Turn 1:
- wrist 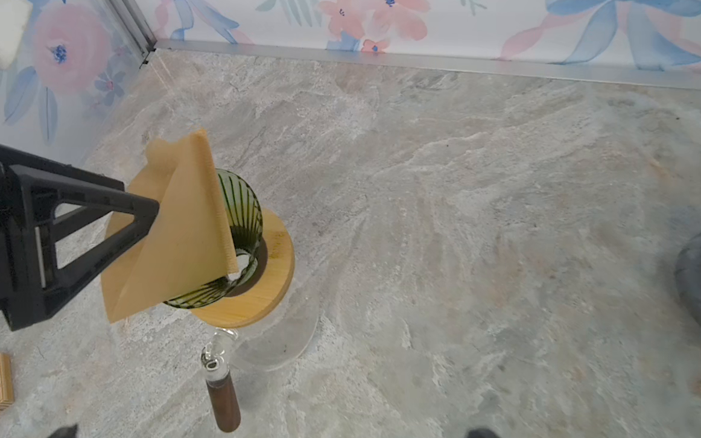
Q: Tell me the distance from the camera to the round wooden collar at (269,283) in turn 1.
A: Looks like 0.306m.
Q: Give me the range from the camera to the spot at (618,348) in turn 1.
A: About 0.384m from the camera.
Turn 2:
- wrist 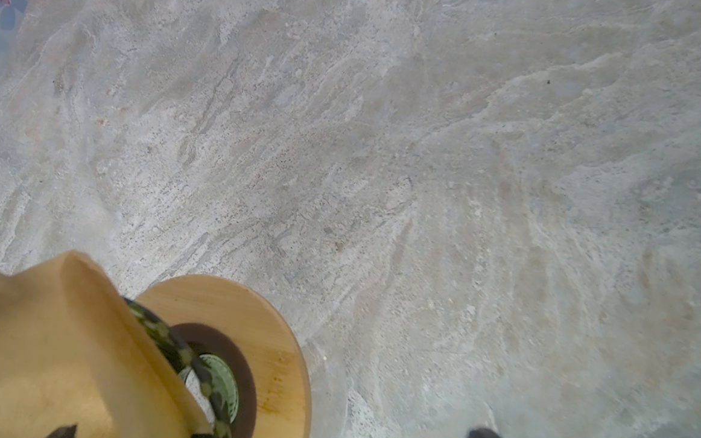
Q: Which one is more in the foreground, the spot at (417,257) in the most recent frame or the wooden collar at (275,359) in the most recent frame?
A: The closer one is the wooden collar at (275,359) in the most recent frame.
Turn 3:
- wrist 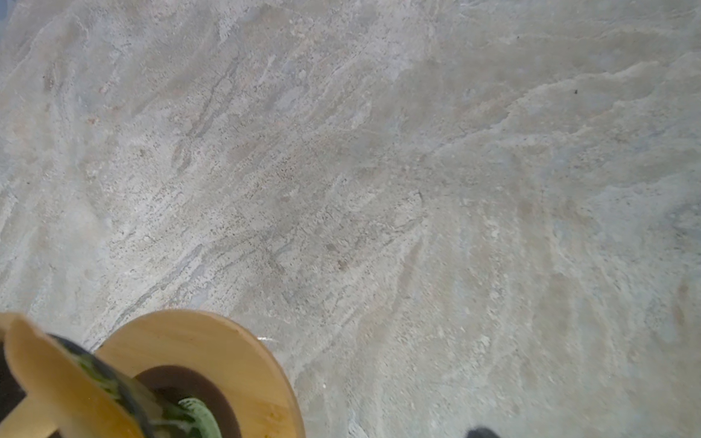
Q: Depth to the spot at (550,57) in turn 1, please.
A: Somewhere near 0.550m.
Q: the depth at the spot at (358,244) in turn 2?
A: Somewhere near 0.291m.
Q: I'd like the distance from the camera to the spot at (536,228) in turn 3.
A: 0.264m.
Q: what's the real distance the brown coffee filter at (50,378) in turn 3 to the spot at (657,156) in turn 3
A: Around 0.306m, point to point.
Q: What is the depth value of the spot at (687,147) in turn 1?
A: Looks like 0.463m.
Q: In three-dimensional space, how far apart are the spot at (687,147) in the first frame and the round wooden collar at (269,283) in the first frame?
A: Approximately 0.426m.
